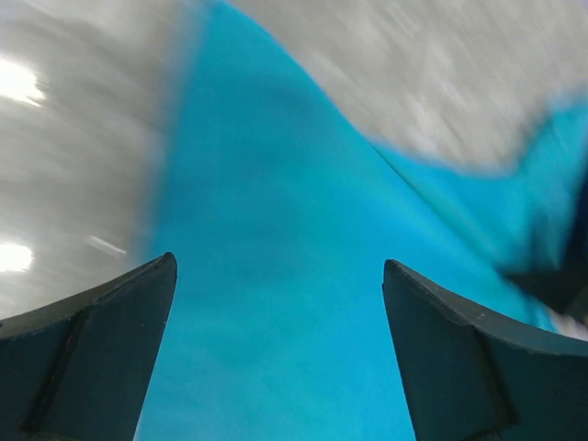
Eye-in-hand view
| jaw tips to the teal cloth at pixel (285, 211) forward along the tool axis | 8.7 centimetres. |
